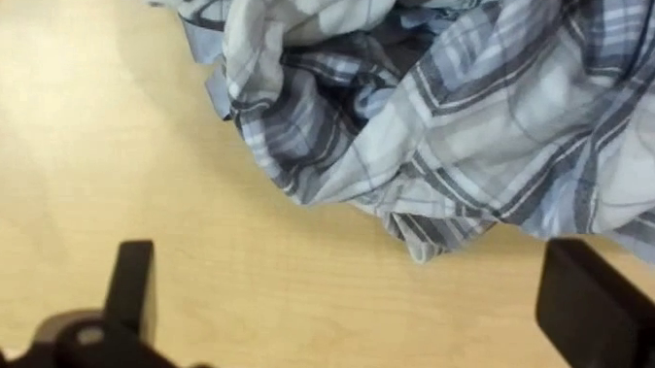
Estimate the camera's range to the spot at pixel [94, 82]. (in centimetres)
It's 52.7 centimetres away.
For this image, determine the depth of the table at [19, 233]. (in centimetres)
Maybe 57.6 centimetres.
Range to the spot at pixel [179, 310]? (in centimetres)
I'd estimate 58.2 centimetres.
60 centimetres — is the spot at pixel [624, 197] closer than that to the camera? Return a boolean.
true
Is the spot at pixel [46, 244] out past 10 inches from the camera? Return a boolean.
true
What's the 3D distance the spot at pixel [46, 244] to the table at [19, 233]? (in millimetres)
Around 25 millimetres.
